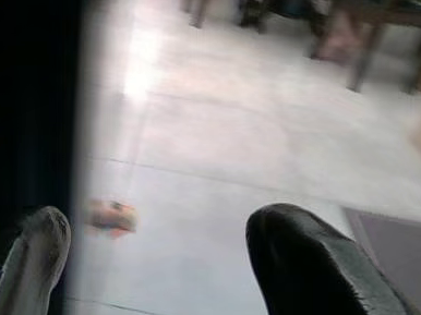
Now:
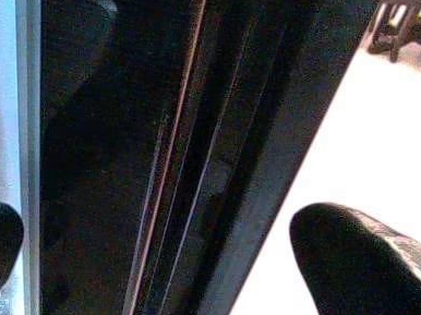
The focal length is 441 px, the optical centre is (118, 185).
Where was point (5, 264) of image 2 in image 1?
on the gripper
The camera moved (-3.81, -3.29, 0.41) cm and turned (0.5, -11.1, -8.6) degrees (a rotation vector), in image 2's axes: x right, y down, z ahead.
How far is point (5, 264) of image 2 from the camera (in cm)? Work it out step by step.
Match in image 1: it moves with the camera, so can't triangulate
Depth: about 9.3 cm
